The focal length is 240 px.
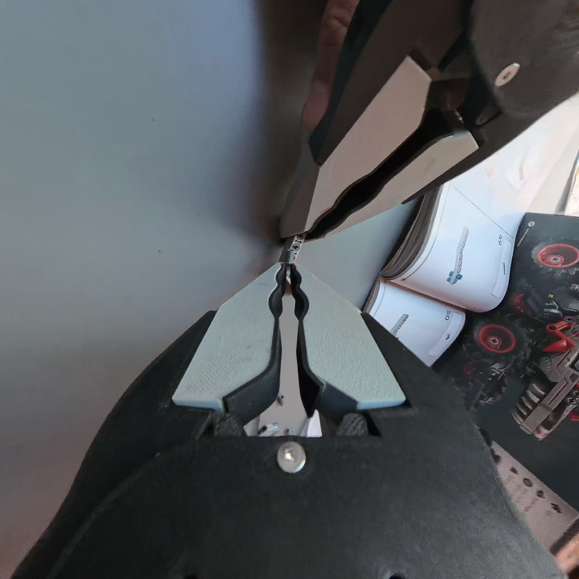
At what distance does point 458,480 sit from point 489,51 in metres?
0.111

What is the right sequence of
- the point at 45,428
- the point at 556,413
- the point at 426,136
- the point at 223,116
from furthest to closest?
the point at 556,413, the point at 45,428, the point at 223,116, the point at 426,136

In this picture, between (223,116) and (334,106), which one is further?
(223,116)

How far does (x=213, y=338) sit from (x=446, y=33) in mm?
112

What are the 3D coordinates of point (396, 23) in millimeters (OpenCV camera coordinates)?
(28, -69, 63)

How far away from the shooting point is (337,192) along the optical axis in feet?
0.376

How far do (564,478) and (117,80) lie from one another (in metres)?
0.375

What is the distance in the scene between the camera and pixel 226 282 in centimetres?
16.6

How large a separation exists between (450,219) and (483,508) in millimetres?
186

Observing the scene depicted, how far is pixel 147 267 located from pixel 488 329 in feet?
0.992

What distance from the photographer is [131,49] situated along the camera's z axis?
0.362 ft

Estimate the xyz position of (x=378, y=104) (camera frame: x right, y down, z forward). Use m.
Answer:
(0.030, -0.062, 0.081)

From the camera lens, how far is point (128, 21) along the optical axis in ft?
0.350

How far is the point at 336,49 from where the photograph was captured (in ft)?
0.304

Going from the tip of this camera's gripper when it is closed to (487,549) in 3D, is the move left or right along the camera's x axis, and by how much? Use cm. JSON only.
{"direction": "right", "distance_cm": 3.2}

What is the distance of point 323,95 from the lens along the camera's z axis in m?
0.103

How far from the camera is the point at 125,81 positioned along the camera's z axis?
0.114 m

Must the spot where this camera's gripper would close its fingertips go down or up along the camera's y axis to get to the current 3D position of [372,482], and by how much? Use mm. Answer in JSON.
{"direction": "down", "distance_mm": 51}

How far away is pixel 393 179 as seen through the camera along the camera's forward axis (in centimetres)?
11.4

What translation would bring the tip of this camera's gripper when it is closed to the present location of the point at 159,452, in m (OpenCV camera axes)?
(-0.028, 0.050, -0.099)

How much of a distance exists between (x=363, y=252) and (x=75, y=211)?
7.20 inches

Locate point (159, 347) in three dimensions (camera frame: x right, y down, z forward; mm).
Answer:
(-89, 40, 168)

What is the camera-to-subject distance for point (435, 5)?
0.200 feet

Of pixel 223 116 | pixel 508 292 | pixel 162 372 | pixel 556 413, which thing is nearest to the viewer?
pixel 162 372

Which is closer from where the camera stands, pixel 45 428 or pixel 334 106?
pixel 334 106

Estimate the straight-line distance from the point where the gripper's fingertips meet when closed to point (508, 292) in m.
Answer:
0.225

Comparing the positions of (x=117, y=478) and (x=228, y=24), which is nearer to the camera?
(x=117, y=478)
